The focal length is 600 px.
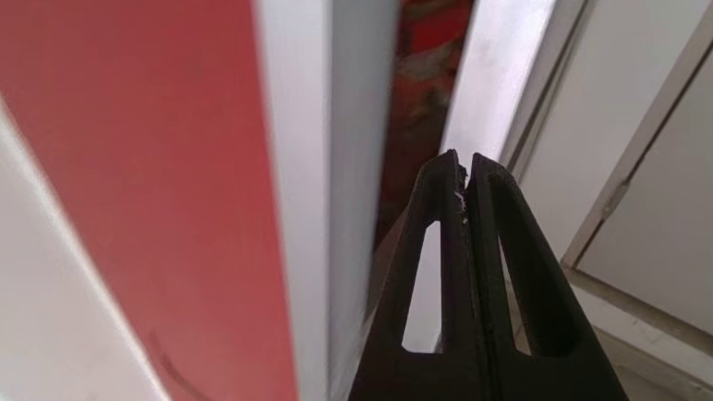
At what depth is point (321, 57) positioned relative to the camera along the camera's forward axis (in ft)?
0.551

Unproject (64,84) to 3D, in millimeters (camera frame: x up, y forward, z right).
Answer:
(47, 256, -118)

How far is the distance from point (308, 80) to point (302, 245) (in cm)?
8.4

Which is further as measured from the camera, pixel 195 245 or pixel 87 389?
pixel 87 389

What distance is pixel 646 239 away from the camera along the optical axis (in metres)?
1.220

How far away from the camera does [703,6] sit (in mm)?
794

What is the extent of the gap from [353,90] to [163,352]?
1.081 feet

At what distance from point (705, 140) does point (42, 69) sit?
41.11 inches

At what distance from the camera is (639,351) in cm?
147.0

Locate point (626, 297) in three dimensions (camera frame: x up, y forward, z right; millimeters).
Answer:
(-233, 1399, 652)

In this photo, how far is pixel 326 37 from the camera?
16.3 cm

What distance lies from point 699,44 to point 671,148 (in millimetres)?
235

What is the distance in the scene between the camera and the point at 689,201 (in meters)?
1.102

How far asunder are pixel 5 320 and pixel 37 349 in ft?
0.144

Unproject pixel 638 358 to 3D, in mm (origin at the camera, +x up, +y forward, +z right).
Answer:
(-406, 1480, 723)

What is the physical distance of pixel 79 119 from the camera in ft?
0.886

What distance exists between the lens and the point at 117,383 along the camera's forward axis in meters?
0.492

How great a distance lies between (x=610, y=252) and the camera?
4.233 ft

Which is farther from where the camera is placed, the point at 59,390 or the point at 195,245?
the point at 59,390
